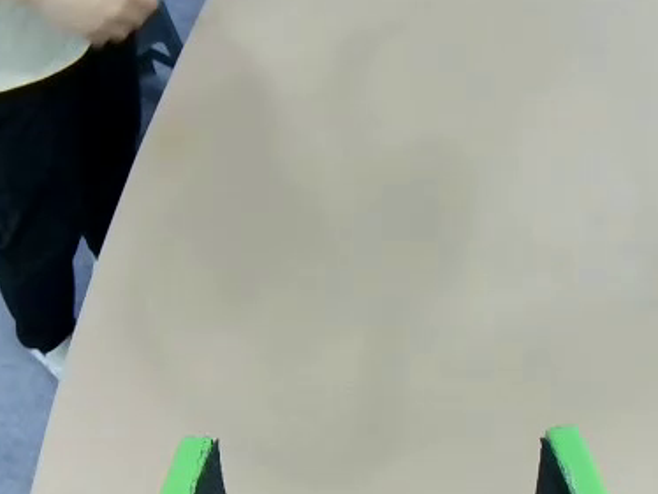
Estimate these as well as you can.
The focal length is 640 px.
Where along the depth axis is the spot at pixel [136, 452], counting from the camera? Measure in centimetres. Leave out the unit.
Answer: 42.3
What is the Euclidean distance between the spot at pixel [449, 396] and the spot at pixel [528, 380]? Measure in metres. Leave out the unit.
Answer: 0.061
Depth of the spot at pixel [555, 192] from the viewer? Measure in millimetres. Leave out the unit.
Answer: 528
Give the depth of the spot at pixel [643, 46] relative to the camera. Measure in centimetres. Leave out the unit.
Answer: 62.9
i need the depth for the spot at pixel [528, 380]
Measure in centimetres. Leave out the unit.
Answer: 44.3
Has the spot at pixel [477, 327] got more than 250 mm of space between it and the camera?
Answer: Yes.
